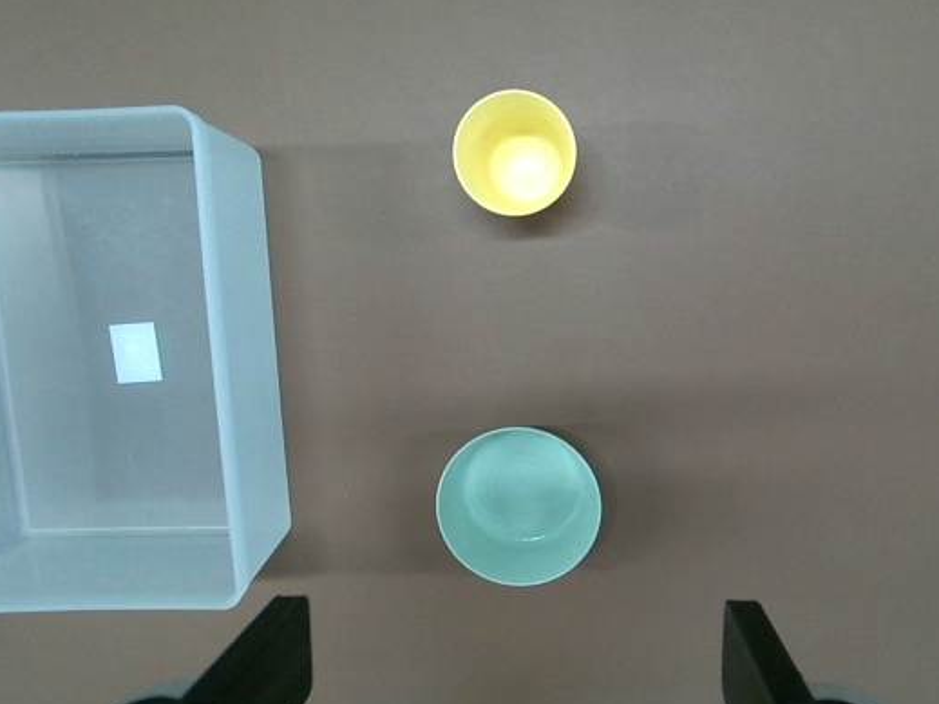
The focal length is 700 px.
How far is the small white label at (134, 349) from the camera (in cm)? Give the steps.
Physical size ≈ 4.5 cm
Edge pixels: (131, 325), (140, 382)
Size in the image = √((140 − 131)² + (382 − 325)²) = 58 px
Distance = focal length × physical size / size in the image = 700 × 4.5 / 58 = 54.3 cm
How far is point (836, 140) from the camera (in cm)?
50.7
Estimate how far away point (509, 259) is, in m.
0.525
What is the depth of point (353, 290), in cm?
53.2
